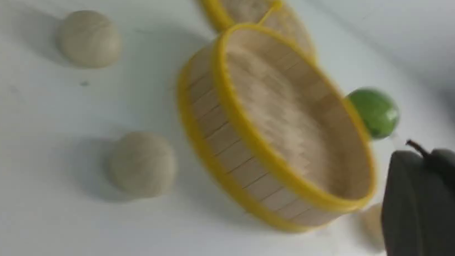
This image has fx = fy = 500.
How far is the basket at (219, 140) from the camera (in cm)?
44.6
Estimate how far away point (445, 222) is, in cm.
8.9
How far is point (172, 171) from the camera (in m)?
0.38
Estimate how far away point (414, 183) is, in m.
0.10
